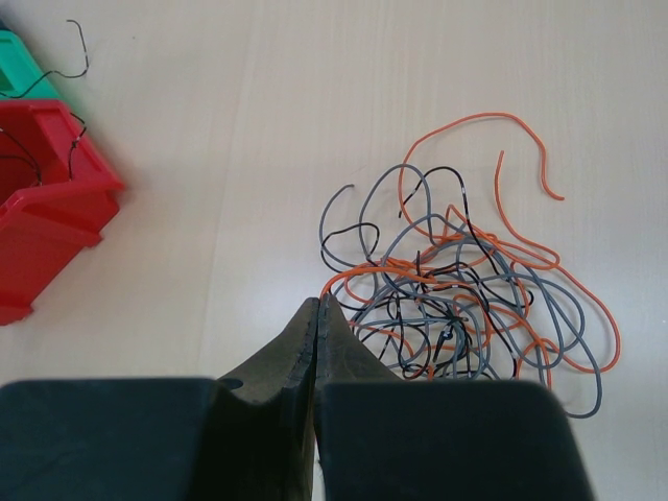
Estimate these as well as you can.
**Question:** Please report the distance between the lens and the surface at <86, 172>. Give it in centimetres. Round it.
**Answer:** 32 centimetres

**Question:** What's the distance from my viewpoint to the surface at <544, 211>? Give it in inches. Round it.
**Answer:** 10 inches

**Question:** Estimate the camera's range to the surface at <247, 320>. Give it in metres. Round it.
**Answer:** 0.29 metres

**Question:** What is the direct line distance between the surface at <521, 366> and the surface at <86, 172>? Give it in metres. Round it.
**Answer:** 0.34 metres

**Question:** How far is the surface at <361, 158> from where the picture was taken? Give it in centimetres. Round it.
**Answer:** 29 centimetres

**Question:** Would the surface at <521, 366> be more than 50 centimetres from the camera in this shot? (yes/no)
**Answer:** No

